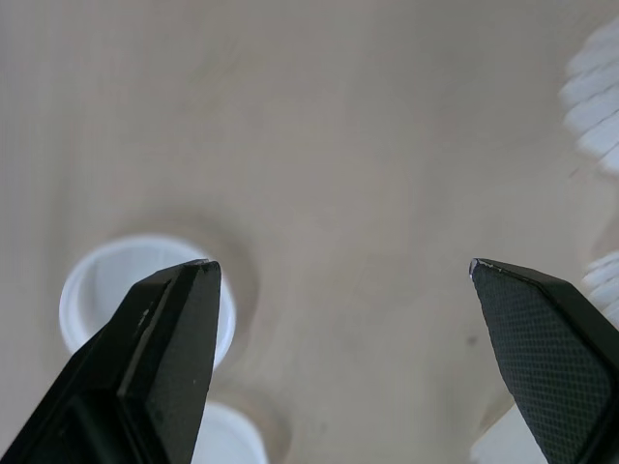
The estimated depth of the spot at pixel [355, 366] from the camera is 6.4 inches.
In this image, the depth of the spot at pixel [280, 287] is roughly 6.0 inches.
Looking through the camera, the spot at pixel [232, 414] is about 6.5 inches away.
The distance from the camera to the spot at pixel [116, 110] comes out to 5.3 inches.
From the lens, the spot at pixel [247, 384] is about 6.4 inches away.
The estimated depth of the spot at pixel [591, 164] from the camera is 5.7 inches.
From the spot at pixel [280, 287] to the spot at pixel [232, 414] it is 2.5 inches.
